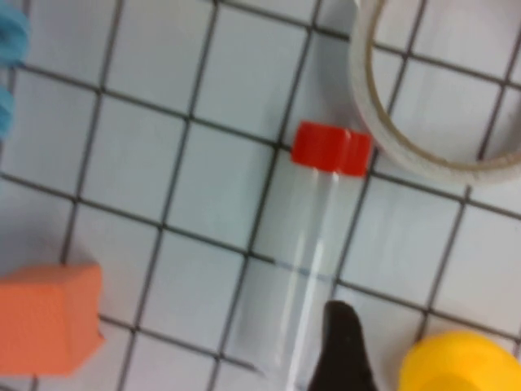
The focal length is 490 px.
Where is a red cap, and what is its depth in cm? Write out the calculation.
Location: (326, 148)
Opposite edges: (294, 142), (368, 156)
Span in the image = sqrt((368 - 294)^2 + (156 - 142)^2) = 75 px
Actual span ≈ 2.8 cm
Depth = focal length * actual span / span in the image = 490 * 2.8 / 75 = 18.3 cm
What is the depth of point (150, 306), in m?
0.218
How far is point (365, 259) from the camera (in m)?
0.206
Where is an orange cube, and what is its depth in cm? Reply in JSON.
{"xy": [50, 334], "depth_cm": 18.6}
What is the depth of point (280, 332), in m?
0.213
